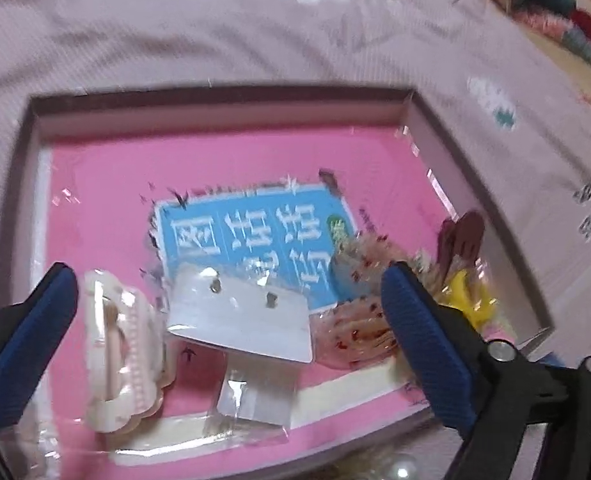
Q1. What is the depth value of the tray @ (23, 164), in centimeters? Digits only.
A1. 18.6

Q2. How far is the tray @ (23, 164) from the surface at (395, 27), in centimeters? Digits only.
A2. 42.8

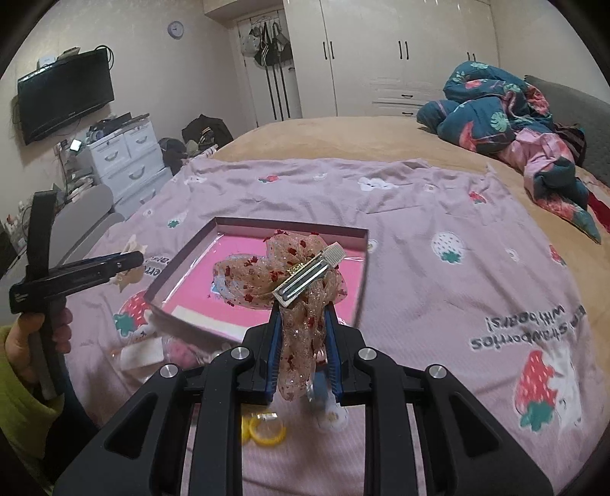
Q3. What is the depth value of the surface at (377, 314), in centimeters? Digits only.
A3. 27.7

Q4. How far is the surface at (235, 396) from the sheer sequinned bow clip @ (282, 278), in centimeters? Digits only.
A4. 8.0

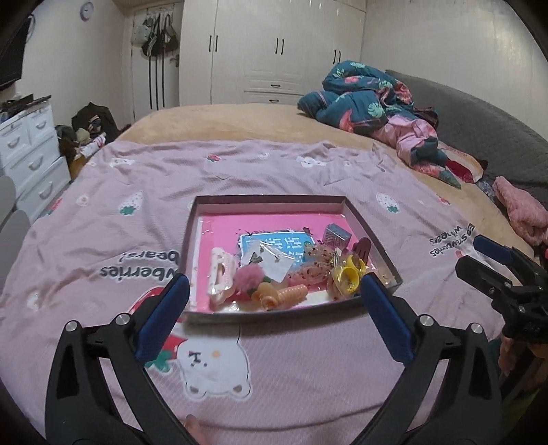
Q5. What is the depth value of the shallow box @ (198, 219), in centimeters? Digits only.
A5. 36.8

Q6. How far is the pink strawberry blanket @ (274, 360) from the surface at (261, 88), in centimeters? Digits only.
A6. 271.7

